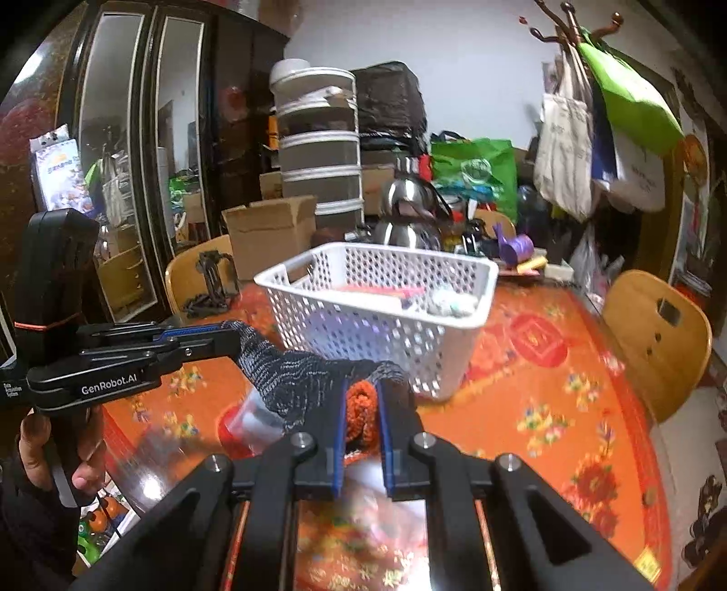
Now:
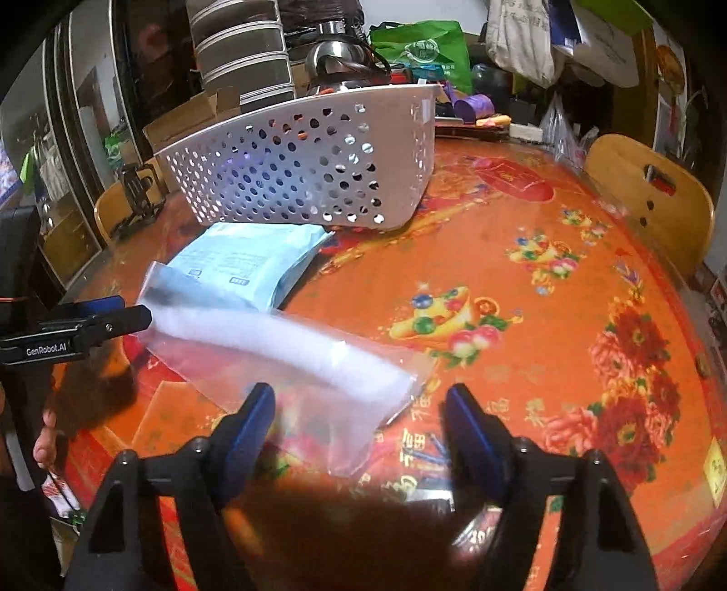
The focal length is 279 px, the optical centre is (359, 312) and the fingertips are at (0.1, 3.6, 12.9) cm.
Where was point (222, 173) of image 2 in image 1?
[318, 325]
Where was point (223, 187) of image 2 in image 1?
[317, 335]
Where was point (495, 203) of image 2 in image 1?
[518, 373]
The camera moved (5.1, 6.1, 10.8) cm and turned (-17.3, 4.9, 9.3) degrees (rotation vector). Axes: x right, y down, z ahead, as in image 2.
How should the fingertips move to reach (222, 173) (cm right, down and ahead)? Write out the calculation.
Match in image 1: (318, 325)
Lens distortion: too large to triangulate
Depth ≈ 21.7 cm
Right of the camera ≈ -13.0 cm
Down from the camera ≈ -13.1 cm
Offset = (right, down, depth) − fingertips = (-13.0, -13.1, 21.7) − (0.1, 3.6, 12.9) = (-13.1, -16.7, 8.8) cm
If I closed now, would that point be between the fingertips? no
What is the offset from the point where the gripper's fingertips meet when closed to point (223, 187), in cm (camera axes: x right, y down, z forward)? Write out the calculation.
Match in image 1: (317, 335)
Lens distortion: too large to triangulate
Depth ≈ 23.3 cm
Right of the camera ≈ -13.5 cm
Down from the camera ≈ -12.4 cm
Offset = (right, down, depth) − fingertips = (-13.5, -12.4, 23.3) − (0.1, 3.6, 12.9) = (-13.6, -16.0, 10.4) cm
If I closed now, would that point be between the fingertips? no
